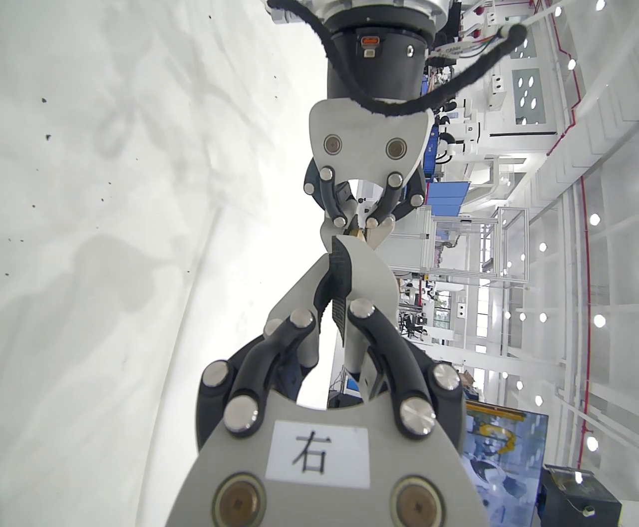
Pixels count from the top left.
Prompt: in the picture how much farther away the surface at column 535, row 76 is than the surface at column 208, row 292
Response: 485.6 centimetres

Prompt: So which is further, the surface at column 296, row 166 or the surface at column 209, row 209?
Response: The surface at column 296, row 166

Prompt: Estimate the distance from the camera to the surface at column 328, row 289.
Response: 10.9 centimetres

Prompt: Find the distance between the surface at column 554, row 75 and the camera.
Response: 482.6 centimetres

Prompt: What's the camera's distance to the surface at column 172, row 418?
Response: 20.0 centimetres

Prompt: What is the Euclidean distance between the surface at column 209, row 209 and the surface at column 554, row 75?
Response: 820.6 centimetres

